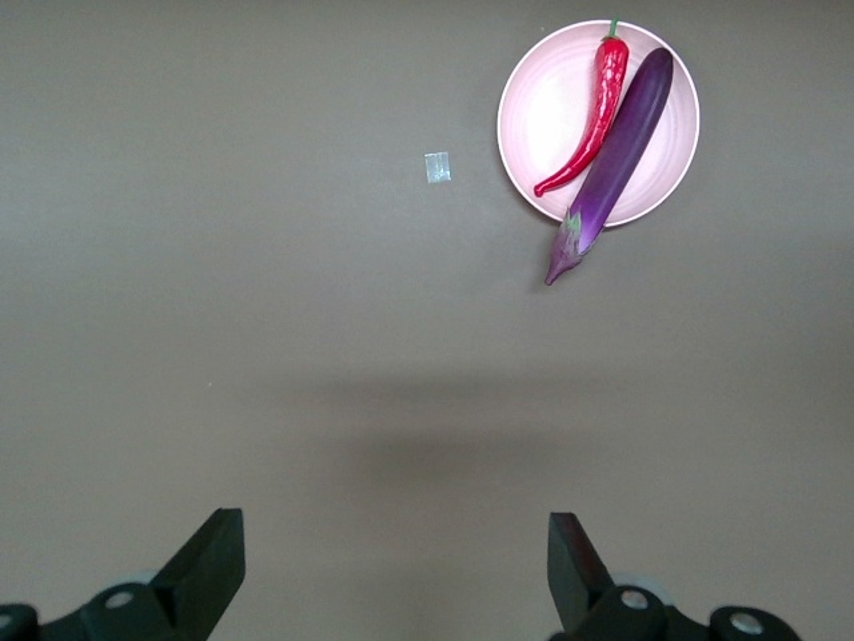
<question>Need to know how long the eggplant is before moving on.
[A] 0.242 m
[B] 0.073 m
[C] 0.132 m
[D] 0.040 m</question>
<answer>[A] 0.242 m</answer>
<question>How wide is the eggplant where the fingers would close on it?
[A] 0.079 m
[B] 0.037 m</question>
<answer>[B] 0.037 m</answer>
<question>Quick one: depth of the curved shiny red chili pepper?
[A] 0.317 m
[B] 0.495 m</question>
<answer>[B] 0.495 m</answer>
